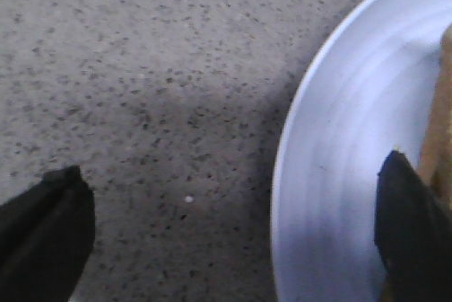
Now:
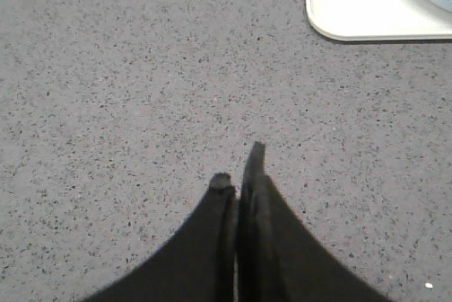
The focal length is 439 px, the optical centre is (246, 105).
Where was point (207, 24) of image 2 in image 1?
out of view
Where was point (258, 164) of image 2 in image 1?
on the gripper
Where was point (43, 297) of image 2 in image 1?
out of view
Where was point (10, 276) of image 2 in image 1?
out of view
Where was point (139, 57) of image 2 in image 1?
out of view
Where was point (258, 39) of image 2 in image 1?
out of view
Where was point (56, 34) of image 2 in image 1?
out of view
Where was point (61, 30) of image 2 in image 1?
out of view
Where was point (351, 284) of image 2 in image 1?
on the gripper
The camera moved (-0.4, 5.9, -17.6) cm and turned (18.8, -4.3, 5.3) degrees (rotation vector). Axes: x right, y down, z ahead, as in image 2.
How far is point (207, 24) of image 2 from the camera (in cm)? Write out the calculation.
In image 1: out of view, so can't triangulate
Depth by eye ~ 41.0 cm
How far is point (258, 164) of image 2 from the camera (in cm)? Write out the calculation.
In image 1: it moves with the camera, so can't triangulate
Depth by eye ~ 12.7 cm
